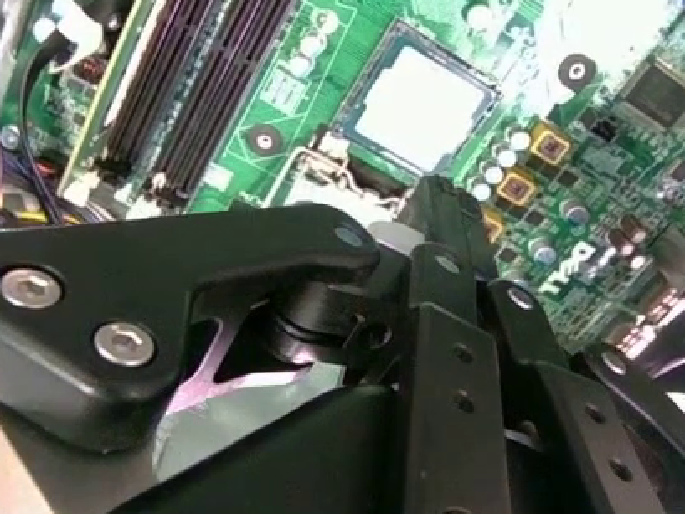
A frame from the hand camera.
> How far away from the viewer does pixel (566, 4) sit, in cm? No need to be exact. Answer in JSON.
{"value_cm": 20}
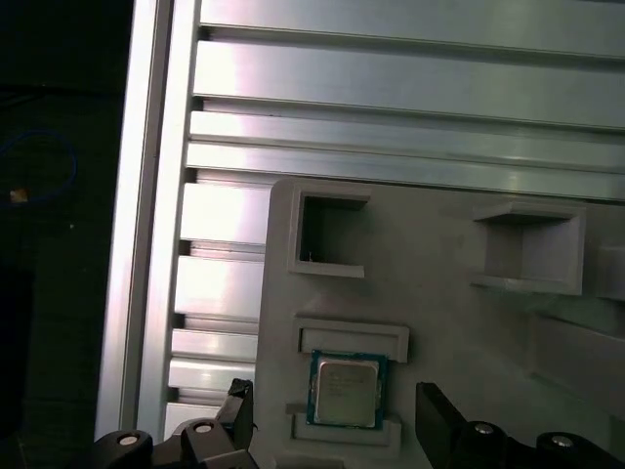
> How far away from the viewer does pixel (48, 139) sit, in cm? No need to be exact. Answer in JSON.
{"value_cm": 108}
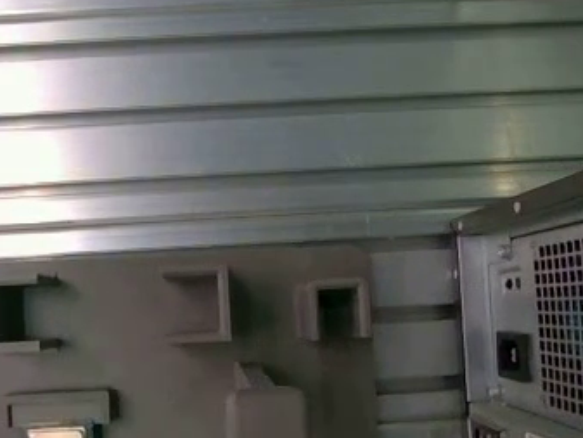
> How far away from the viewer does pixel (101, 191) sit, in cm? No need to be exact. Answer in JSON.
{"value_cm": 38}
